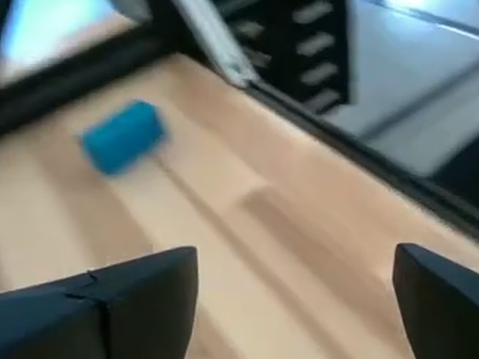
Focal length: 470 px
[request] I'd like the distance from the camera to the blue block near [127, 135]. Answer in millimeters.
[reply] Depth: 368 millimeters.
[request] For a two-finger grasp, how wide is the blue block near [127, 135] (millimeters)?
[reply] Close to 38 millimeters.
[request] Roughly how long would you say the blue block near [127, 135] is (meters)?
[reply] Somewhere around 0.062 meters.
